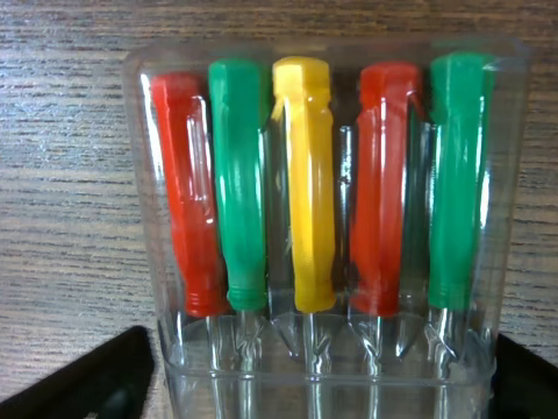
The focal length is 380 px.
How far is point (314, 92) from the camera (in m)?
0.07
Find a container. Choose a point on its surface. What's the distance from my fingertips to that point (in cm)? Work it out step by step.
Where the fingertips would meet: at (314, 346), depth ≈ 9.5 cm
Container: at (327, 147), depth ≈ 7.4 cm
Forward = object depth - fingertip depth = 7.4 - 9.5 = -2.1 cm
Right of the fingertips ≈ 0.3 cm
Down from the fingertips ≈ -4.7 cm
Distance = √(forward² + right² + down²) = √((-2.1)² + 0.3² + (-4.7)²) = 5.2 cm
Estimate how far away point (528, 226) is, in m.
0.09
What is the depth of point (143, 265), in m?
0.10
